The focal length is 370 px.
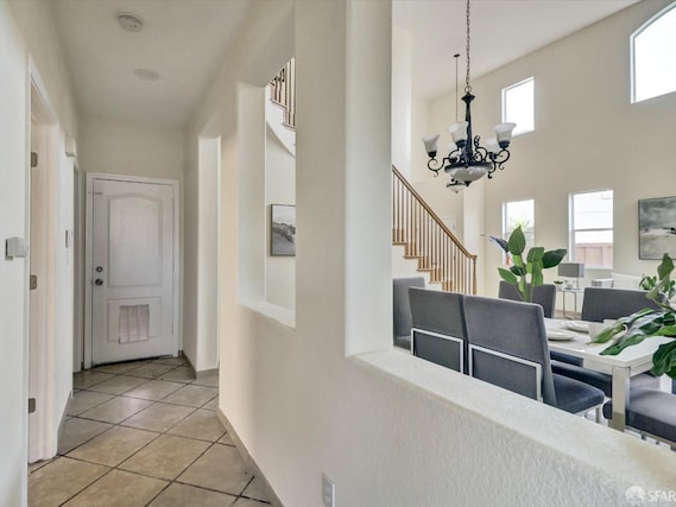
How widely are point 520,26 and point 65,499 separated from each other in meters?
7.66

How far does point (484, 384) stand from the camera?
3.22 ft

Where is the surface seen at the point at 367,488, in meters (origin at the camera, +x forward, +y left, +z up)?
(1.16, -0.09, -0.73)

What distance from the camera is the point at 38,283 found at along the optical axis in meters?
2.23

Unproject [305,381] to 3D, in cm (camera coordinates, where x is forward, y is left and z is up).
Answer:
(153, 13, -52)

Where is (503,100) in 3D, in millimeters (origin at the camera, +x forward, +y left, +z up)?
(7727, -3340, 3115)

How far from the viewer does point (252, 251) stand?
2433mm

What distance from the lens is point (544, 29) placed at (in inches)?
244

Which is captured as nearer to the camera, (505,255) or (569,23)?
(569,23)

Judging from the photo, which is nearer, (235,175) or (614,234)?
(235,175)

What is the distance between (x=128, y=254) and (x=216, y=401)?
6.54 ft

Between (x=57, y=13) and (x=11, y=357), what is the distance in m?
2.02

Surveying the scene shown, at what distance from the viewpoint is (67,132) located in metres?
2.81

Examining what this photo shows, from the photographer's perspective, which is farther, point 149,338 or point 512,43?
point 512,43

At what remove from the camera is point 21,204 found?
1.54 m

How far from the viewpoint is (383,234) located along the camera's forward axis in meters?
1.32

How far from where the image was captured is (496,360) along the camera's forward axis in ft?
6.79

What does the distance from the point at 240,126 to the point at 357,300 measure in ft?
5.31

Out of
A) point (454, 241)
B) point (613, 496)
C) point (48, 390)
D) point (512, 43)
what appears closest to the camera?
point (613, 496)

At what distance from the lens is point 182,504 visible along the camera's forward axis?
1865 mm

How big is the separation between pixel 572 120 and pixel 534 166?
3.16 ft

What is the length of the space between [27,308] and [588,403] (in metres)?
2.82

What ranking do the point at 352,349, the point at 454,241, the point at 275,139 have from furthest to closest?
the point at 454,241 > the point at 275,139 > the point at 352,349
